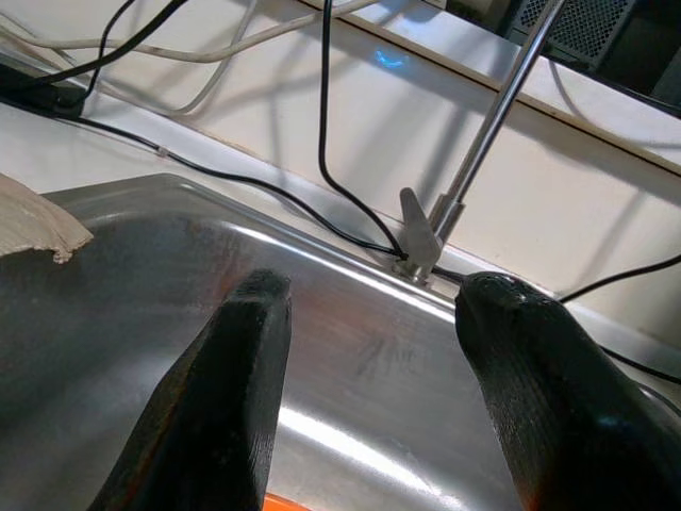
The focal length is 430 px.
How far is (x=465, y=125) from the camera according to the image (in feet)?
1.520

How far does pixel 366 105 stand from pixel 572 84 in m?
0.203

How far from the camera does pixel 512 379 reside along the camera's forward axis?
0.250ft

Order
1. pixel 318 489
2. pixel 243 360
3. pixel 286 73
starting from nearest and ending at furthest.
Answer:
pixel 243 360 → pixel 318 489 → pixel 286 73

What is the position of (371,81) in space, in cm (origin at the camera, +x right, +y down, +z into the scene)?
(3.6, -18.2, 46.4)

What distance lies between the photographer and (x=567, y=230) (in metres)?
0.478

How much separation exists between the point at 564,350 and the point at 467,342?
0.034 m

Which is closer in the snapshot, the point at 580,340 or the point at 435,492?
the point at 580,340

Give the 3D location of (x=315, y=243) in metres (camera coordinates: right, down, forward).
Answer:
(-0.023, -0.007, 0.427)

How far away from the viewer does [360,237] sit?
1.615 feet

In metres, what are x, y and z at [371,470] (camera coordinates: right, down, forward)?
(0.035, 0.227, 0.444)

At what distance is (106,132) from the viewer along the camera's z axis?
1.578 feet

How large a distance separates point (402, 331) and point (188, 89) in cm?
35.8

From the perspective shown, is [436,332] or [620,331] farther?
[620,331]

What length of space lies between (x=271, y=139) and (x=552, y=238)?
339 millimetres

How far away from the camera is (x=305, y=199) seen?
0.500 meters

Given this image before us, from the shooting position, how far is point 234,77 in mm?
480

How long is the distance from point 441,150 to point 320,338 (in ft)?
0.788

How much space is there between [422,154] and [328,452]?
1.091ft

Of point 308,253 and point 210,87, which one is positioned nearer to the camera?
point 308,253

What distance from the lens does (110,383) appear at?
1.201 feet

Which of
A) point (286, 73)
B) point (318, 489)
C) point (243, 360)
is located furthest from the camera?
point (286, 73)

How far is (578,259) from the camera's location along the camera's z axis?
486 mm
